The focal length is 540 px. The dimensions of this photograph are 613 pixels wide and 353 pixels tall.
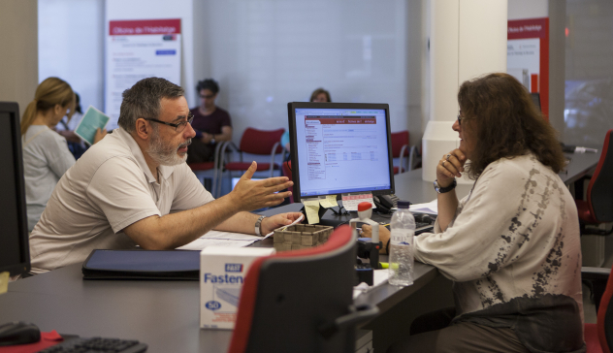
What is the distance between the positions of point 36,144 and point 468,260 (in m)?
2.76

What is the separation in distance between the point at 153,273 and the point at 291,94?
225 inches

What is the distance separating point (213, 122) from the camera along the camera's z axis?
662 cm

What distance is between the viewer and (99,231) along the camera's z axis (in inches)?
71.4

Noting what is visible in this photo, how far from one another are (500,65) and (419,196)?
1.13 meters

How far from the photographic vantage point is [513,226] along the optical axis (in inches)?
53.0

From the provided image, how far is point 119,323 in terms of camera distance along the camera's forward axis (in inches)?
41.3

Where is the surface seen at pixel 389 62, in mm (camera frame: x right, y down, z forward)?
(991, -1362, 6480)

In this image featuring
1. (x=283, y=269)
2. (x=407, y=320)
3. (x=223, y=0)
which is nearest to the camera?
(x=283, y=269)

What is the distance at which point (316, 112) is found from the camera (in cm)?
187

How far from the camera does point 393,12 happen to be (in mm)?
6410

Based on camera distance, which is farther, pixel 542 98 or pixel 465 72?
pixel 542 98

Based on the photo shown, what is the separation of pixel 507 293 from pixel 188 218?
0.93m

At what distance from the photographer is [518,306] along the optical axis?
137 centimetres

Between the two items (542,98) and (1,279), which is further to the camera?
(542,98)

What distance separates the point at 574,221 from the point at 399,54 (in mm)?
5280

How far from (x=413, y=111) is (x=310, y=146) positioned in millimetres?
4791

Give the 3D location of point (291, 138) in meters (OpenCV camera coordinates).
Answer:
(-0.05, -0.13, 1.80)

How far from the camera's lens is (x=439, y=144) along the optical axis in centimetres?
328

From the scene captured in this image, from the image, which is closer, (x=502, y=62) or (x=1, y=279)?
(x=1, y=279)

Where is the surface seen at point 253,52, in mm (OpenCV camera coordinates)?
(-685, -1601, 7023)

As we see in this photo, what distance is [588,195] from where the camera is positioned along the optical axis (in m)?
3.39

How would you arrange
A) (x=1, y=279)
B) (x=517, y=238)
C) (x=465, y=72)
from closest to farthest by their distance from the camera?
(x=1, y=279) → (x=517, y=238) → (x=465, y=72)
